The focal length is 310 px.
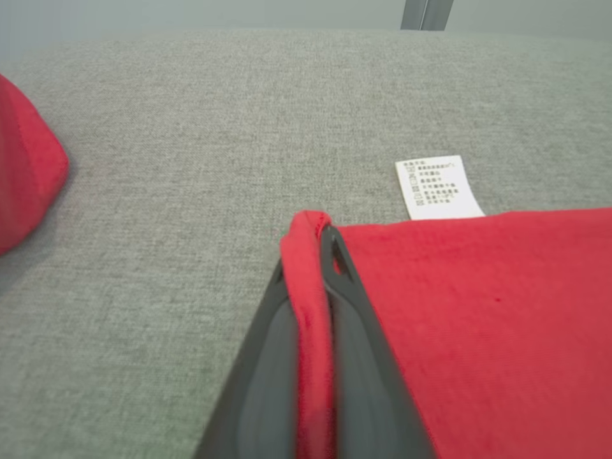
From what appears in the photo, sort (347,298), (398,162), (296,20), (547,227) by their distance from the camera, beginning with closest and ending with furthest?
(347,298)
(547,227)
(398,162)
(296,20)

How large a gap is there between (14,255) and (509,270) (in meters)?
0.167

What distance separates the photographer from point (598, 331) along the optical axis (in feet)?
0.275

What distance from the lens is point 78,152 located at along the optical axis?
0.449 ft

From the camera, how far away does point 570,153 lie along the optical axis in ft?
0.422

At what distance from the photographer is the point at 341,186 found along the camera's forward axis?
120mm

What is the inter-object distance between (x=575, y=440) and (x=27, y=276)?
16.4cm

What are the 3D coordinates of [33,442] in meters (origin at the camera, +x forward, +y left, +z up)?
(0.076, 0.070, -0.055)

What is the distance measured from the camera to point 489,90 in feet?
0.516

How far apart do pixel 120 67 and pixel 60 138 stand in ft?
0.224

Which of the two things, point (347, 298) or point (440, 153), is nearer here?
point (347, 298)

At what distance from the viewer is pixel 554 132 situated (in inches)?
5.39

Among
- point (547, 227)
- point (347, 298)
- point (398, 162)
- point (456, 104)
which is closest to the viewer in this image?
point (347, 298)

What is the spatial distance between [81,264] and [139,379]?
0.046m

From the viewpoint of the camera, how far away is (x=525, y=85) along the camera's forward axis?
0.528ft

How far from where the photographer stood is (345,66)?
0.174m

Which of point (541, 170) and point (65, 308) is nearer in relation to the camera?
point (65, 308)

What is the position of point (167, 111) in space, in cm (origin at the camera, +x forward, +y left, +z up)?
(15.2, 6.9, 5.9)

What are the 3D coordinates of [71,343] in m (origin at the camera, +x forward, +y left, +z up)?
(0.089, 0.069, -0.034)

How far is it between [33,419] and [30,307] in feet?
0.112

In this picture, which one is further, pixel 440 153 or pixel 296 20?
pixel 296 20

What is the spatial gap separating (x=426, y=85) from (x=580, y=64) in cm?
10.6

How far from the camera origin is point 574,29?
0.464 metres
